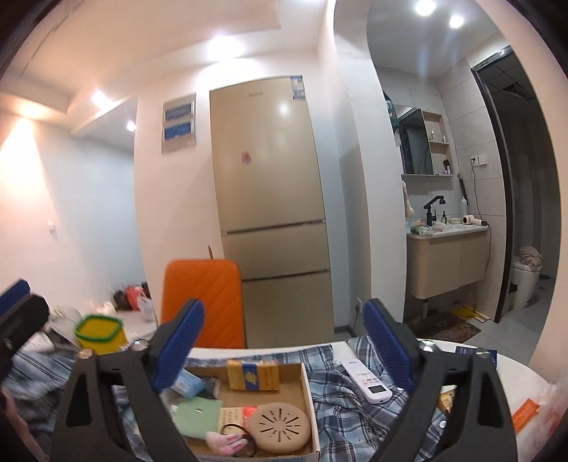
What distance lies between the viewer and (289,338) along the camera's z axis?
3.619 ft

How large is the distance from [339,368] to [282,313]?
758 millimetres

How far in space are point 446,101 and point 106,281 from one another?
14.803ft

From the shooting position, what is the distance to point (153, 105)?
141.6 cm

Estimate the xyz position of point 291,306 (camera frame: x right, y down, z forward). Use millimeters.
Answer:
(38, 340, 1078)

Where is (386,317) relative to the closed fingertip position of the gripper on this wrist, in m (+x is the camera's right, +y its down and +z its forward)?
(0.042, -0.004, -0.049)

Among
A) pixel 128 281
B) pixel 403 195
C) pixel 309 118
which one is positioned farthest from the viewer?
pixel 128 281

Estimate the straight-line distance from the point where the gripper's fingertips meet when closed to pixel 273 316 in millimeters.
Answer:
1023

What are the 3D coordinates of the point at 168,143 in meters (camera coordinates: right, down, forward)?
(-0.941, -0.780, 1.464)

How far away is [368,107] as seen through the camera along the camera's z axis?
1027 mm

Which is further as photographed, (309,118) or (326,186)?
(326,186)

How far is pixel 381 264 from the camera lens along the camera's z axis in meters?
1.13

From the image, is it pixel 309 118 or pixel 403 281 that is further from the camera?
pixel 403 281

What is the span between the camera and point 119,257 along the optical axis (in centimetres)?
249.7

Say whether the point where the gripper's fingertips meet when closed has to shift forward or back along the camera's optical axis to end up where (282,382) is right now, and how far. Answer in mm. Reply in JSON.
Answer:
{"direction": "forward", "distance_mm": 194}

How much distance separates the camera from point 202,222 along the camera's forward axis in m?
1.54

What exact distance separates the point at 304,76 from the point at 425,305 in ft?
7.01

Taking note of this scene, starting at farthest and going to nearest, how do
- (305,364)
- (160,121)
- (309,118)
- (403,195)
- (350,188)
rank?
1. (160,121)
2. (350,188)
3. (403,195)
4. (309,118)
5. (305,364)

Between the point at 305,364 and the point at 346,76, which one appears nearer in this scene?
the point at 305,364

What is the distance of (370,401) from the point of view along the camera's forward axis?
22.4 centimetres

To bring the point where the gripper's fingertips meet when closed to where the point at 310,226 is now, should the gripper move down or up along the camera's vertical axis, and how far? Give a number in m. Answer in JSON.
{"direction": "up", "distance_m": 0.100}

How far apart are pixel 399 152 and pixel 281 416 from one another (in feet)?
5.79

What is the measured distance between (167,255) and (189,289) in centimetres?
111.4

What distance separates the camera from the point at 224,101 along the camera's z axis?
37.52 inches

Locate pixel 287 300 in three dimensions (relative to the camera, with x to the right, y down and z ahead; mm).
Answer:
(18, 304, 1073)

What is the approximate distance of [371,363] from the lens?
1.093 feet

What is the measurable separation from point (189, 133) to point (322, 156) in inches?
41.34
